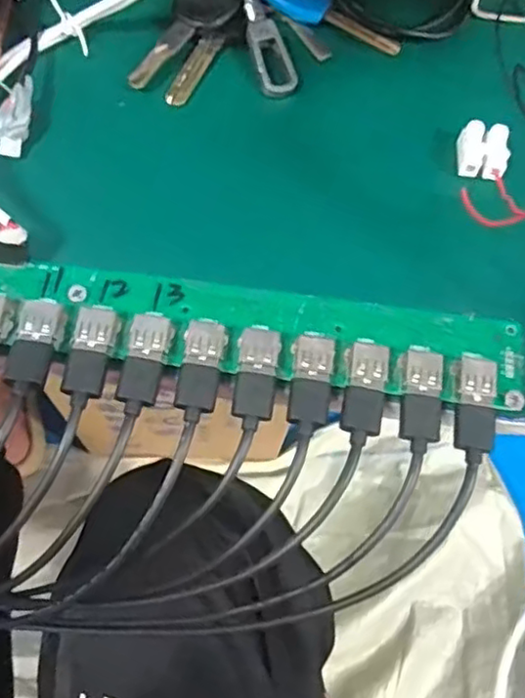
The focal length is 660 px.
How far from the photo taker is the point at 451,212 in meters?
0.281

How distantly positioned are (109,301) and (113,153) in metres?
0.073

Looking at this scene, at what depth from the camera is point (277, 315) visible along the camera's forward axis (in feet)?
0.815

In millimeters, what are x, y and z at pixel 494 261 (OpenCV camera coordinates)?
(94, -35, 272)

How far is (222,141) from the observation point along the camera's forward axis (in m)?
0.288

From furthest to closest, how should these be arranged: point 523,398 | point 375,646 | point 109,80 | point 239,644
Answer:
point 375,646
point 239,644
point 109,80
point 523,398

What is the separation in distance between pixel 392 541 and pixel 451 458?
0.510ft

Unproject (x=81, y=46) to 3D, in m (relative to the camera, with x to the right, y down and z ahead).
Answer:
(-0.079, -0.131, 0.288)

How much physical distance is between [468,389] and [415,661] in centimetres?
74.3

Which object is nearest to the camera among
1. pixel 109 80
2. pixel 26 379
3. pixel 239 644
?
pixel 26 379

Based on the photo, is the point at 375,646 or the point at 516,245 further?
the point at 375,646

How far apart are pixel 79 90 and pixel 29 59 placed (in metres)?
0.025

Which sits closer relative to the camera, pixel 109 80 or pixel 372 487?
pixel 109 80

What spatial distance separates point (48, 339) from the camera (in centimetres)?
23.0

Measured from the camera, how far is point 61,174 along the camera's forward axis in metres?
0.270

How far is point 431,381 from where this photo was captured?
24.0 cm

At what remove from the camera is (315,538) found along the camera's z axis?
2.930 feet

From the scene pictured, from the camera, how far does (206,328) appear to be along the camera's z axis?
237 millimetres

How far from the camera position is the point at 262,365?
0.235 meters

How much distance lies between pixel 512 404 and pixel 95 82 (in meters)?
0.216

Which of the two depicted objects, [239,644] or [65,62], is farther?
[239,644]

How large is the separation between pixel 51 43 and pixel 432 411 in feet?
0.729

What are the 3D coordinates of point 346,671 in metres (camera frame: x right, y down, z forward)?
(0.110, 0.424, 0.847)
